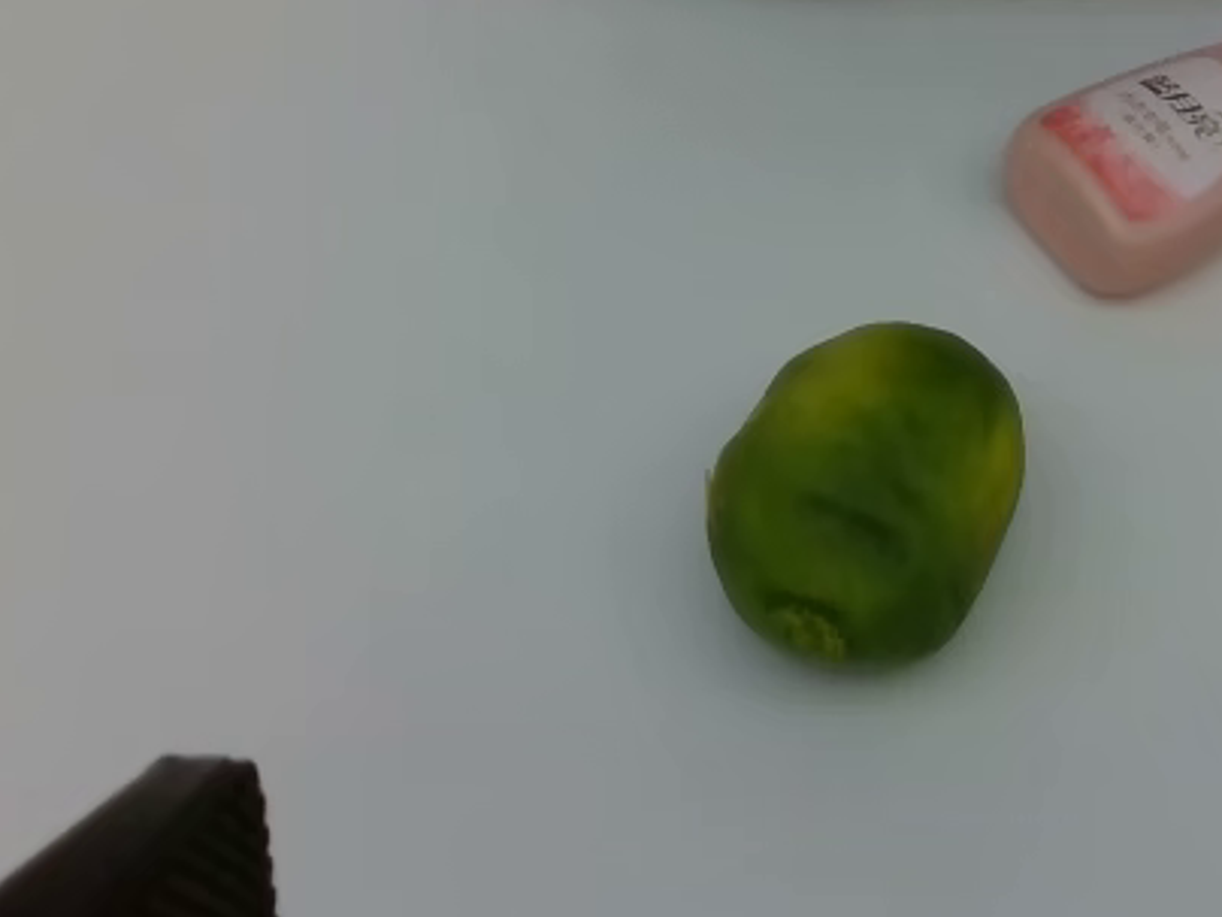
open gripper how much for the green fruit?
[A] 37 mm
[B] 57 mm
B
